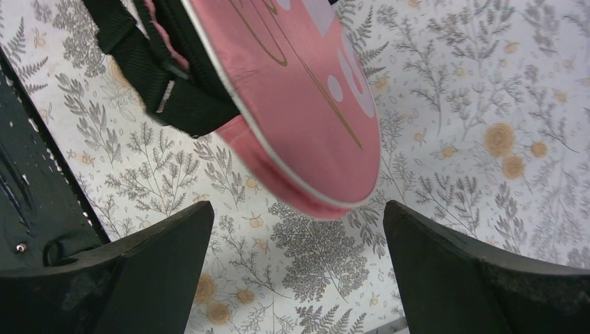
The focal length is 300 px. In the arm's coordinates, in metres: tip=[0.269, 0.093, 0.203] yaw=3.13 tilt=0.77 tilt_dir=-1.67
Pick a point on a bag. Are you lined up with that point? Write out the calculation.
Bag: at (242, 69)
Going straight down, the gripper lands at: (295, 205)
Offset right in the image ≈ -0.023 m
Offset up in the image ≈ 0.064 m
Image right, in the arm's axes = (cos(yaw), sin(yaw)) = (cos(3.13), sin(3.13)) = (-1.000, 0.012)
Image up, in the arm's axes = (-sin(yaw), cos(yaw)) = (-0.012, -1.000)
Move = offset right * image right + offset up * image up = -0.023 * (-1.000, 0.012) + 0.064 * (-0.012, -1.000) = (0.022, -0.064) m
New position = tip + move = (0.269, 0.093) + (0.022, -0.064) = (0.291, 0.029) m
Length of the move = sqrt(0.022^2 + (-0.064)^2) = 0.068 m
Lined up (within 0.02 m)? 0.068 >= 0.02, so no
